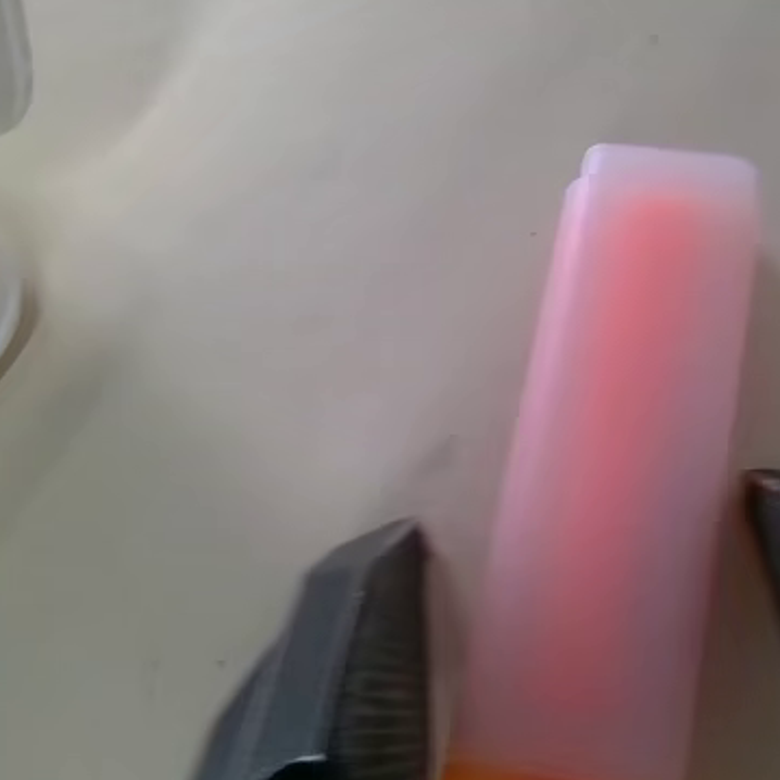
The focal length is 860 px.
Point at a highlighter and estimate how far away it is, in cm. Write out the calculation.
Location: (631, 403)
Opposite edges: (495, 517), (714, 554)
Size in the image = √((714 - 495)² + (554 - 517)²) = 222 px
Actual size ≈ 2.4 cm
Depth = focal length × actual size / size in the image = 860 × 2.4 / 222 = 9.3 cm
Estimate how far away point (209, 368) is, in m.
0.113
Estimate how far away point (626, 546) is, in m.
0.091
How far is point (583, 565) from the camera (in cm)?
9.1
